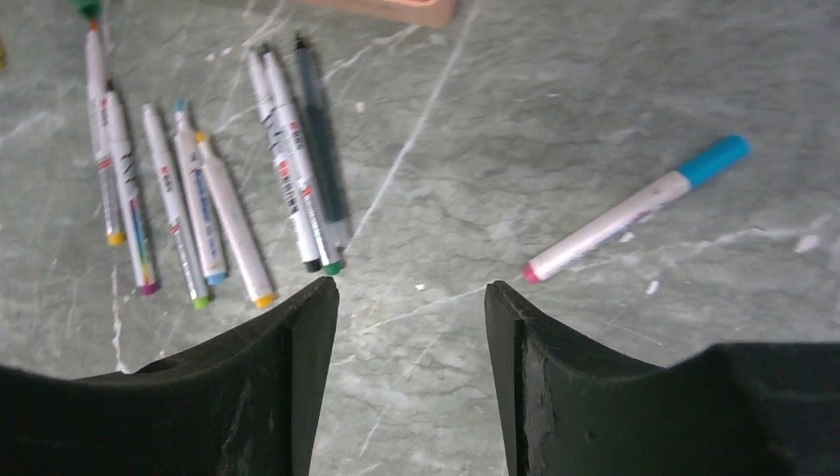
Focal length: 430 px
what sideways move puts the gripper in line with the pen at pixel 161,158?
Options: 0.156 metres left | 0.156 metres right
0.156 metres left
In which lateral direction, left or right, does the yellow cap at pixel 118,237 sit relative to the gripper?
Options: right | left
left
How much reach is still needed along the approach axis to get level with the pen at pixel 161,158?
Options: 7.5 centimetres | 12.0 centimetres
12.0 centimetres
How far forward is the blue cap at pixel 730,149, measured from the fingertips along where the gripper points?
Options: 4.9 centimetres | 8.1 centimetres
8.1 centimetres
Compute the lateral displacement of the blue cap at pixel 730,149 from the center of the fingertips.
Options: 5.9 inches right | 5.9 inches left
5.9 inches right
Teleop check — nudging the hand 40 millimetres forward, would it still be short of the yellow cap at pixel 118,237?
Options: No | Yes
Yes
